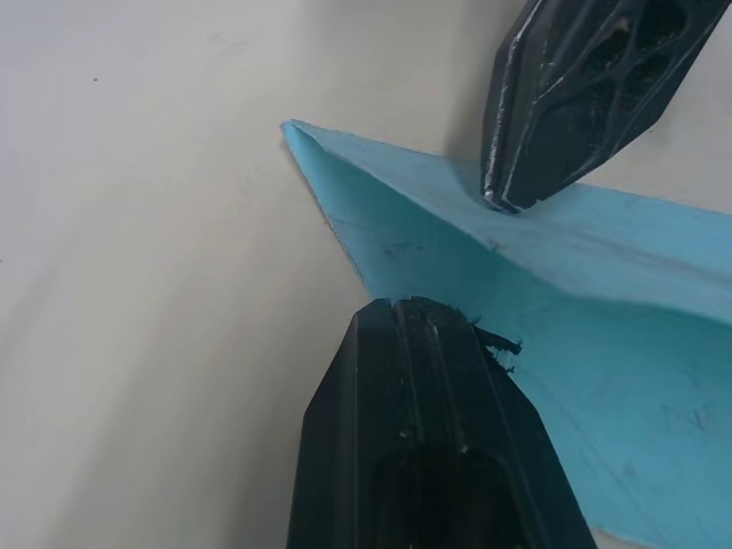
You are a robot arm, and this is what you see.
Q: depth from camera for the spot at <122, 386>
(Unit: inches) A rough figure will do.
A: 4 inches or so.
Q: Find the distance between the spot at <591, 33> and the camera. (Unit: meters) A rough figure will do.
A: 0.08 meters.
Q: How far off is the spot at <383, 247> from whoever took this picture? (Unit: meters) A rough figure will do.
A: About 0.10 meters from the camera.
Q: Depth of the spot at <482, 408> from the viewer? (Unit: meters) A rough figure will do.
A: Maybe 0.06 meters.
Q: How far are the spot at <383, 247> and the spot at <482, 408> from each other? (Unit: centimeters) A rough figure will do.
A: My estimate is 5 centimeters.
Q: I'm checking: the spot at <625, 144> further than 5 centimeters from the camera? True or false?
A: true
